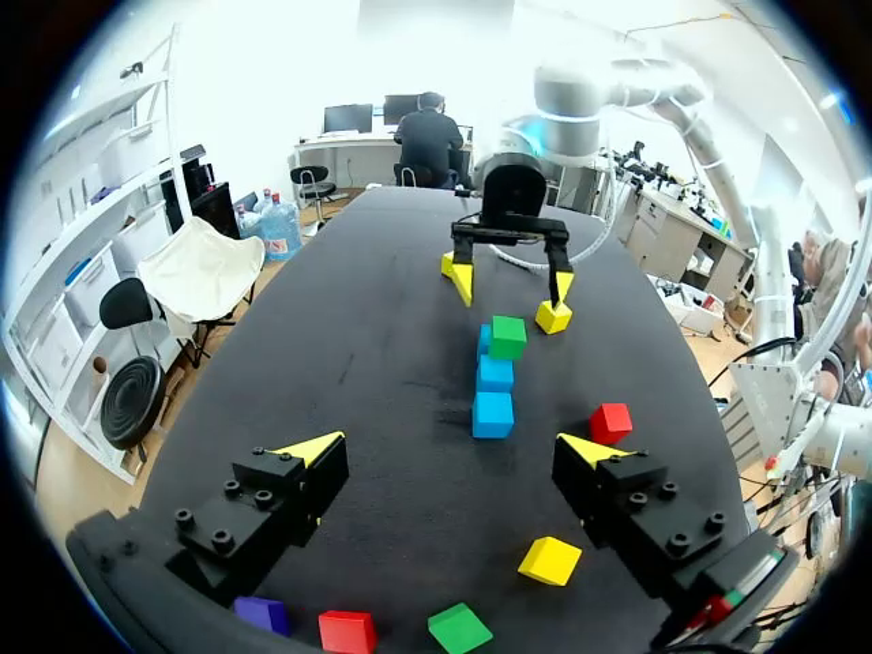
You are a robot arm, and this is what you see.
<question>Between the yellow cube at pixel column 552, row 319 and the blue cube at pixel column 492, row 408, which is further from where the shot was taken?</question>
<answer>The yellow cube.</answer>
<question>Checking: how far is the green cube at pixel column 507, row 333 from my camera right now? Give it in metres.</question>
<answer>0.256 m.</answer>
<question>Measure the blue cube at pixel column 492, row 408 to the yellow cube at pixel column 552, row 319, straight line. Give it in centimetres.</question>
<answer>15.4 cm.</answer>
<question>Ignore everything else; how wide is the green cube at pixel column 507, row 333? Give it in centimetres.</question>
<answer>3.1 cm.</answer>
